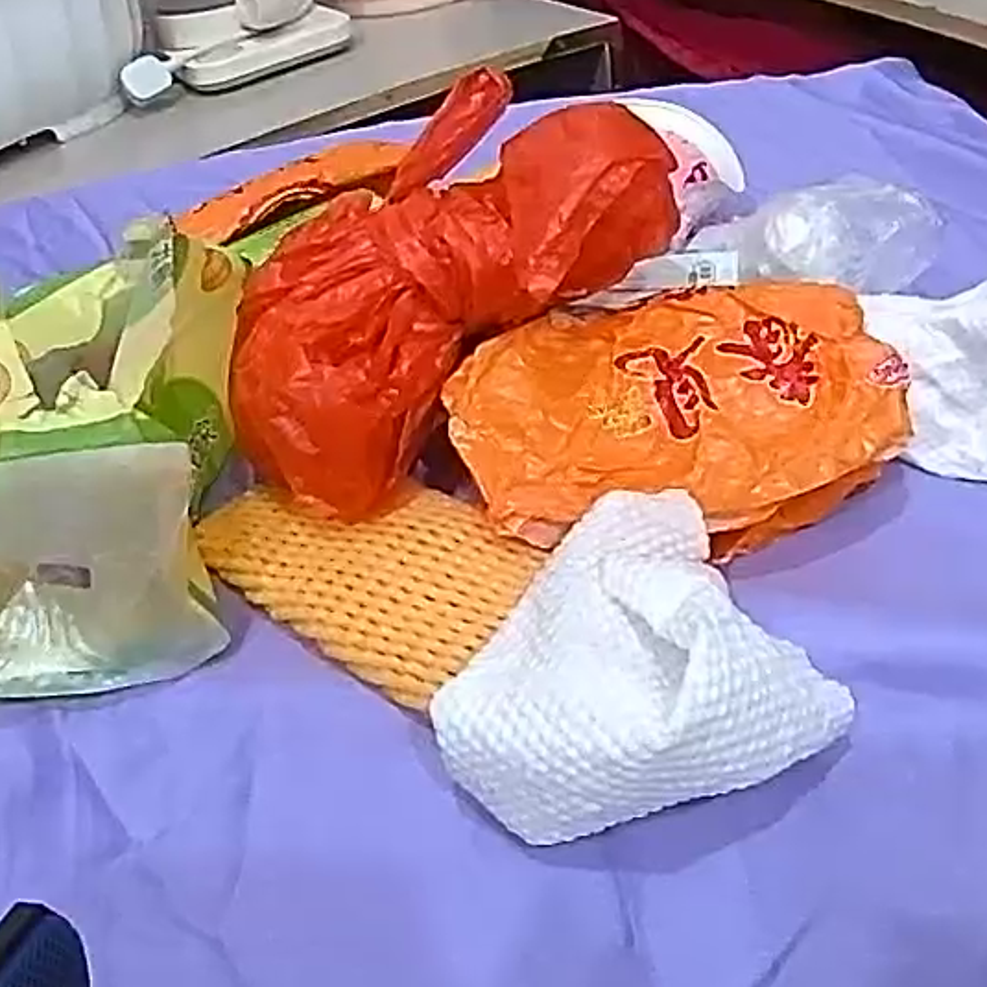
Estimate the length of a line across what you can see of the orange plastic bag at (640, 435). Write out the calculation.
Real size ~ 12.9 cm
Opposite edges: (467, 464), (906, 392)
Size in the image = sqrt((906 - 467)**2 + (464 - 392)**2) = 445 px
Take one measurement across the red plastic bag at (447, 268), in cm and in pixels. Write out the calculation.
Real size ~ 15.2 cm
Opposite edges: (245, 455), (622, 107)
Size in the image = sqrt((622 - 245)**2 + (455 - 107)**2) = 513 px
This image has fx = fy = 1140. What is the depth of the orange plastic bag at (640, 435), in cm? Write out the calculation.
Depth = focal length * real size / size in the image = 1140 * 12.9 / 445 = 33.0 cm
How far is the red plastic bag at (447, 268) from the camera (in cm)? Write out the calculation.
Depth = focal length * real size / size in the image = 1140 * 15.2 / 513 = 33.8 cm
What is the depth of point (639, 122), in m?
0.329
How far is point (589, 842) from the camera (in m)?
0.266
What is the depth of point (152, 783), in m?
0.288
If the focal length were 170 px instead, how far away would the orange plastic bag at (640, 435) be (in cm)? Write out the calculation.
Depth = focal length * real size / size in the image = 170 * 12.9 / 445 = 4.9 cm
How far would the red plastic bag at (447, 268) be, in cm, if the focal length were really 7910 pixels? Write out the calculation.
Depth = focal length * real size / size in the image = 7910 * 15.2 / 513 = 234.4 cm
